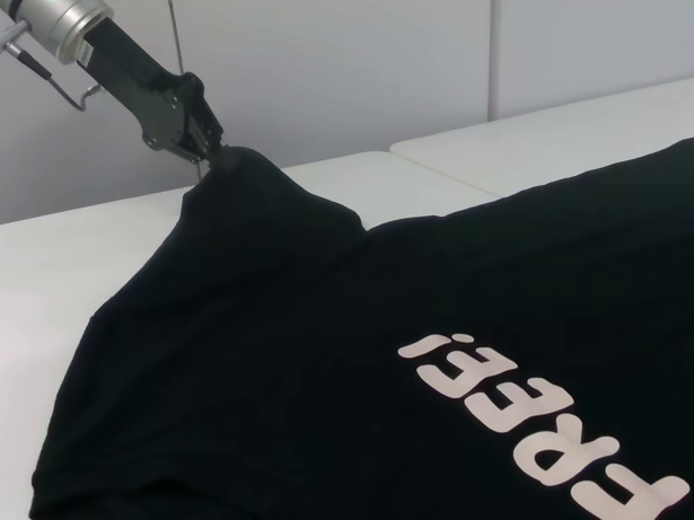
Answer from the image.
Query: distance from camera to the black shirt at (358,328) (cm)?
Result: About 45.4 cm from the camera.
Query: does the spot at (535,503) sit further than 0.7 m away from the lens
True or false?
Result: False.
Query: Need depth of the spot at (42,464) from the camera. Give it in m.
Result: Somewhere near 0.353 m.
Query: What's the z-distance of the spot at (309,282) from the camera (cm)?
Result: I'd say 51.5 cm.
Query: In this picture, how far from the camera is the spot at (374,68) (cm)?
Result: 87.9 cm.
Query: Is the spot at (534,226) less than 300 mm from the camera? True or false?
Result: False.
